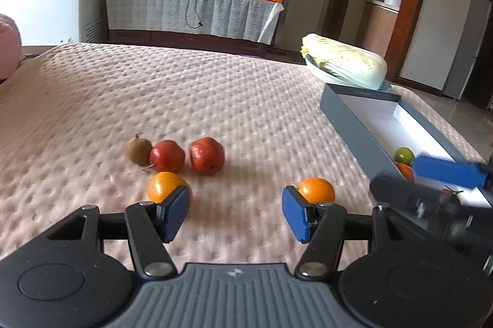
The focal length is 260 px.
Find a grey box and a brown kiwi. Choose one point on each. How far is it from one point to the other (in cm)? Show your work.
Grey box: pixel (349, 126), depth ~ 32.0 cm
Brown kiwi: pixel (139, 151), depth ~ 23.1 cm
Gap across the image ~ 23.9 cm
Depth gap = 32.0 - 23.1 = 8.9 cm
Distance = sqrt(gap across the image**2 + depth gap**2) = sqrt(23.9**2 + 8.9**2) = 25.5 cm
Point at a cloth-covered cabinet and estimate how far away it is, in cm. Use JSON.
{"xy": [191, 12], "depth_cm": 162.4}
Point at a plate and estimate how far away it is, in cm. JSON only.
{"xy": [326, 76], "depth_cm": 46.9}
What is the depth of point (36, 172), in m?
0.20
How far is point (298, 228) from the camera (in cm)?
10.8
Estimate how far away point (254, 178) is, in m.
0.25
